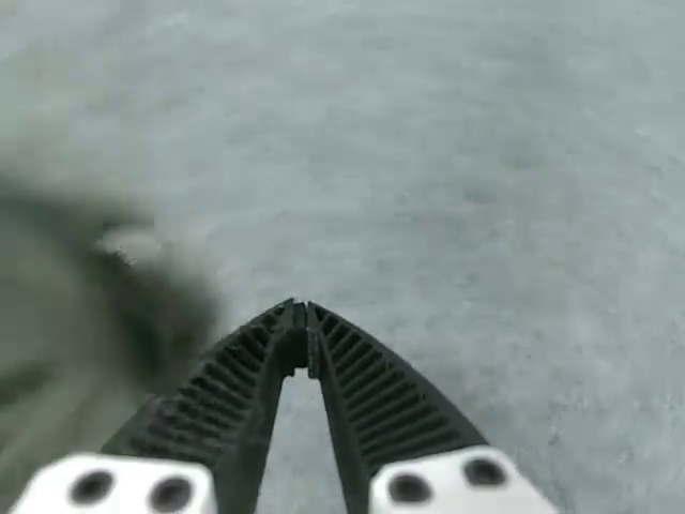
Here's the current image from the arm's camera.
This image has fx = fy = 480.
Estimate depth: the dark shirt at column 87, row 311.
19.8 centimeters
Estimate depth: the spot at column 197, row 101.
22.1 centimeters
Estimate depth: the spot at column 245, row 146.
22.5 centimeters
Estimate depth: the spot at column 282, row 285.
22.5 centimeters
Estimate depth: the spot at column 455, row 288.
24.6 centimeters
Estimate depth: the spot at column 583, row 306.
26.1 centimeters
